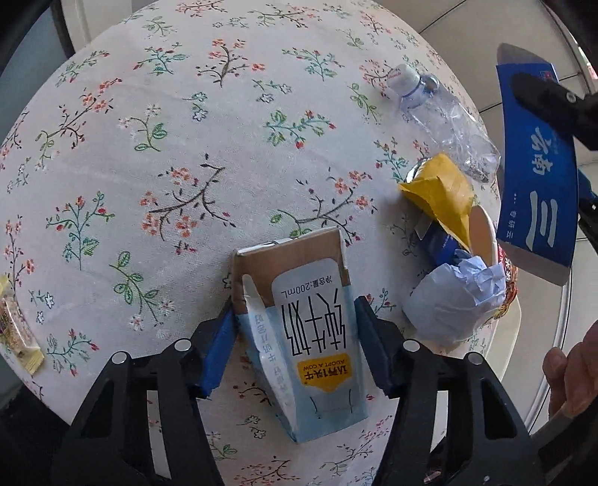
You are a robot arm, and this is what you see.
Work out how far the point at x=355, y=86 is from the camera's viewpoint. 16.5 cm
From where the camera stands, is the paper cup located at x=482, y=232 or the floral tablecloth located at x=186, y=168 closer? The floral tablecloth
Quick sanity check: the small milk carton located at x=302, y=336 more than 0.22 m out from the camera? No
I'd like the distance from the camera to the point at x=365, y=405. 10.6 cm
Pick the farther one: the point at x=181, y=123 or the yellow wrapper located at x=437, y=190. The yellow wrapper located at x=437, y=190
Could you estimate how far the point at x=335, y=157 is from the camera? 15.1 cm
